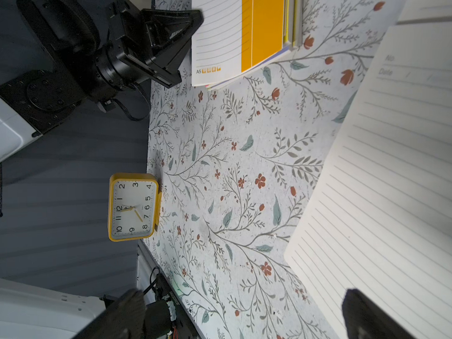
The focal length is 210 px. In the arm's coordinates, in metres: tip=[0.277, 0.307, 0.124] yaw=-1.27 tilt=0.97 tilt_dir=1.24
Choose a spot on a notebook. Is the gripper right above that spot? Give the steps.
Notebook: pixel (249, 32)
Going straight down, the gripper lands at: (353, 253)
Offset right in the picture ≈ -0.091 m
Offset up in the picture ≈ 0.208 m
Picture right, in the arm's axes = (cos(yaw), sin(yaw)) = (cos(-1.27), sin(-1.27)) = (0.296, -0.955)
Picture up, in the arm's axes = (-sin(yaw), cos(yaw)) = (0.955, 0.296)
Move = offset right · picture right + offset up · picture up = -0.091 · (0.296, -0.955) + 0.208 · (0.955, 0.296) = (0.172, 0.148) m
Goal = tip + move = (0.277, 0.307) + (0.172, 0.148) = (0.449, 0.455) m
Distance to move = √(0.172² + 0.148²) = 0.227 m
Lined up (within 0.02 m)? 0.227 ≥ 0.02, so no
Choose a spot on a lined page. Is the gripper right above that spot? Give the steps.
Lined page: pixel (424, 224)
Going straight down, the gripper lands at: (353, 253)
Offset right in the picture ≈ 0.046 m
Offset up in the picture ≈ 0.028 m
Picture right, in the arm's axes = (cos(yaw), sin(yaw)) = (cos(-1.27), sin(-1.27)) = (0.296, -0.955)
Picture up, in the arm's axes = (-sin(yaw), cos(yaw)) = (0.955, 0.296)
Move = offset right · picture right + offset up · picture up = 0.046 · (0.296, -0.955) + 0.028 · (0.955, 0.296) = (0.040, -0.036) m
Goal = tip + move = (0.277, 0.307) + (0.040, -0.036) = (0.317, 0.271) m
Distance to move = √(0.040² + (-0.036)²) = 0.054 m
Lined up (within 0.02 m)? 0.054 ≥ 0.02, so no
